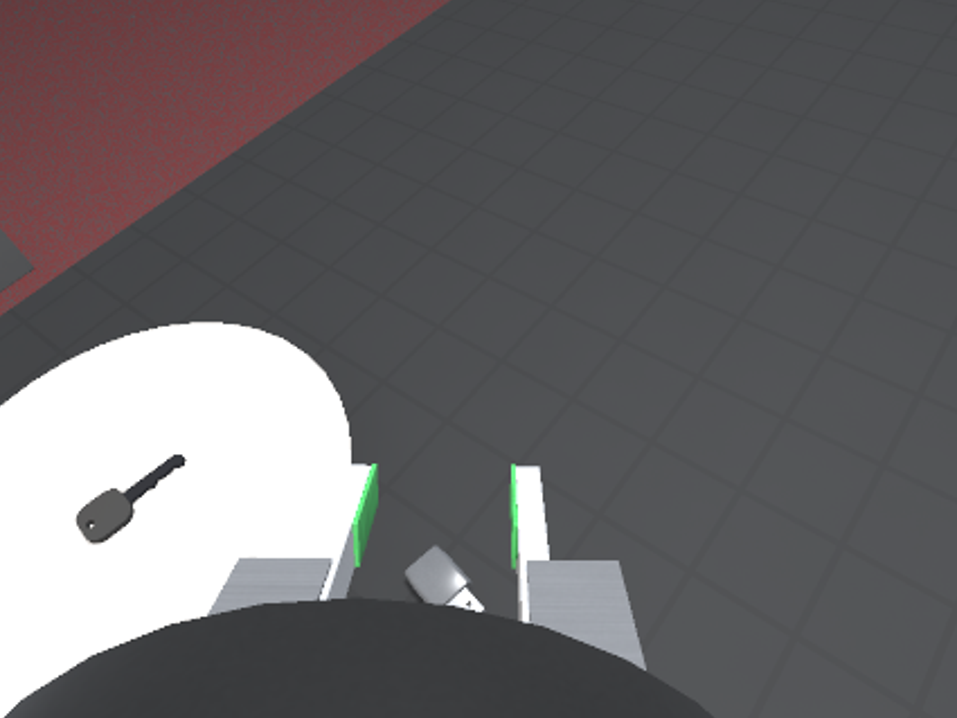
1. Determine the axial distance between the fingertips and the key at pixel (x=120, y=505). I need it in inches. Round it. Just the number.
6
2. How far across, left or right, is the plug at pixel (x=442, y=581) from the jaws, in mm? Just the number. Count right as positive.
-11
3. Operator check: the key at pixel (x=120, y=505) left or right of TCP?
left
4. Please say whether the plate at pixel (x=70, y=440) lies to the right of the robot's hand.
no
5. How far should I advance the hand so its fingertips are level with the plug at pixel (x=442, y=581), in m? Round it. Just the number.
0.11
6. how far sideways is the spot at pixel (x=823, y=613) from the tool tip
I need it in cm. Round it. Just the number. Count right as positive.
13
